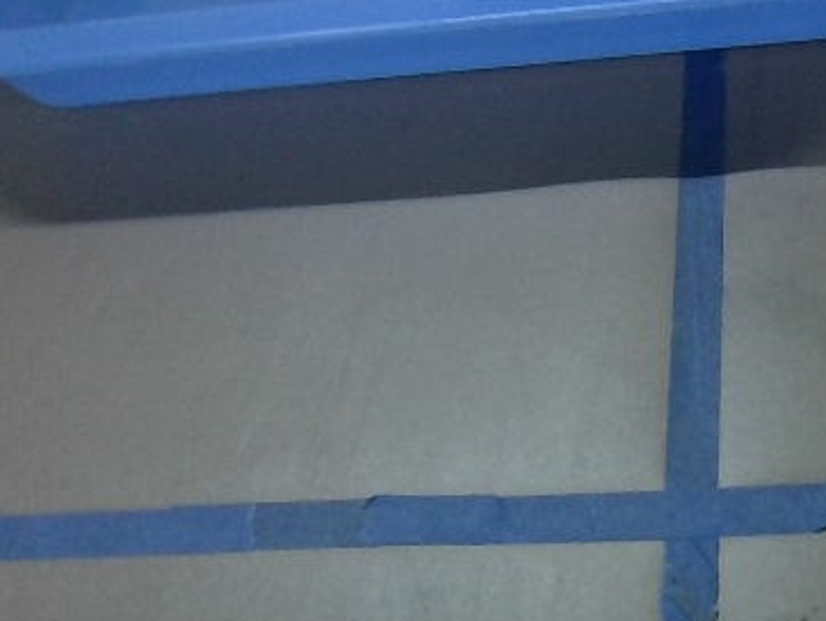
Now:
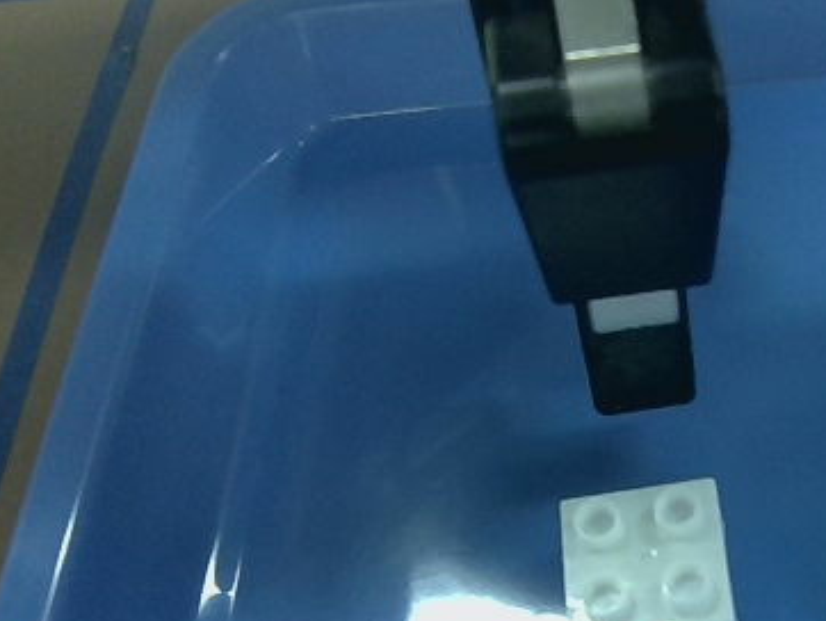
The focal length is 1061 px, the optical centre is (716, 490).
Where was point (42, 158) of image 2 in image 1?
out of view
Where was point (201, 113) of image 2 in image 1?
out of view
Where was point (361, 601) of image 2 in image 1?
out of view
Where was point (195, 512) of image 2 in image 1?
out of view
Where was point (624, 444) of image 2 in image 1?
out of view
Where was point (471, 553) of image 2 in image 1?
out of view
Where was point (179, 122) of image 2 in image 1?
out of view
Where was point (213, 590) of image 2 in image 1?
out of view
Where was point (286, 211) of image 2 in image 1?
out of view
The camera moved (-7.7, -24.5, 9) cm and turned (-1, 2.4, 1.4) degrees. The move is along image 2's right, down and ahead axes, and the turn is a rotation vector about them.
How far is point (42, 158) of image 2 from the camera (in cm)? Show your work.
Same point in image 1: out of view, so can't triangulate
Depth by eye ≈ 31.2 cm
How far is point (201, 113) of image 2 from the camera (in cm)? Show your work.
Same point in image 1: out of view, so can't triangulate
Depth by eye ≈ 26.9 cm
